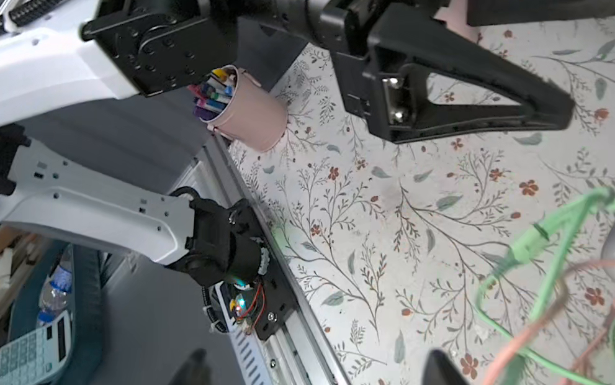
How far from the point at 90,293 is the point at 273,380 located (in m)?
0.51

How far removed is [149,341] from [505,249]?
0.60 metres

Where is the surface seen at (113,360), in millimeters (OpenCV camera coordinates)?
(-346, 274, 801)

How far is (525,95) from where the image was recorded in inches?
5.71

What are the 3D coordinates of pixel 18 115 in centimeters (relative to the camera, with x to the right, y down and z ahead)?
(-19.4, -5.0, 28.4)

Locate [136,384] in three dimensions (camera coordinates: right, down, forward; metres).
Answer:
(-0.276, 0.285, 0.731)

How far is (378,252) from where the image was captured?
0.51 m

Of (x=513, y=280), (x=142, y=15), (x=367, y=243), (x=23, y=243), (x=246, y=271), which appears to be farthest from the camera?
(x=23, y=243)

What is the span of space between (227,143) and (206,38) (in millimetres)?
584

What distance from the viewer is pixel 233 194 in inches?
28.88

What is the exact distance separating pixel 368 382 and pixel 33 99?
393mm

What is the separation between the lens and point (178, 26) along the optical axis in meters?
0.22

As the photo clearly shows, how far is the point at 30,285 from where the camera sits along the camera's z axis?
3.290 feet

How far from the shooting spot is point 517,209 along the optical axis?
0.41 meters

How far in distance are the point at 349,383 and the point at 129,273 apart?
55.8 cm

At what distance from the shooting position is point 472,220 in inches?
17.38

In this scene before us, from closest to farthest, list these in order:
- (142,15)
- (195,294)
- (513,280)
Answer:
(142,15)
(513,280)
(195,294)

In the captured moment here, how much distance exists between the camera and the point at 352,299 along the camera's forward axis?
510mm

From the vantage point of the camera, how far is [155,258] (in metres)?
0.50

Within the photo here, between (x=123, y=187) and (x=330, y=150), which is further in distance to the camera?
(x=330, y=150)

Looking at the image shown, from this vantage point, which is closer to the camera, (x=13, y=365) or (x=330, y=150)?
(x=330, y=150)

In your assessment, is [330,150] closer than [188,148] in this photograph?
Yes

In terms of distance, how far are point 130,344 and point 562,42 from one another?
791 mm
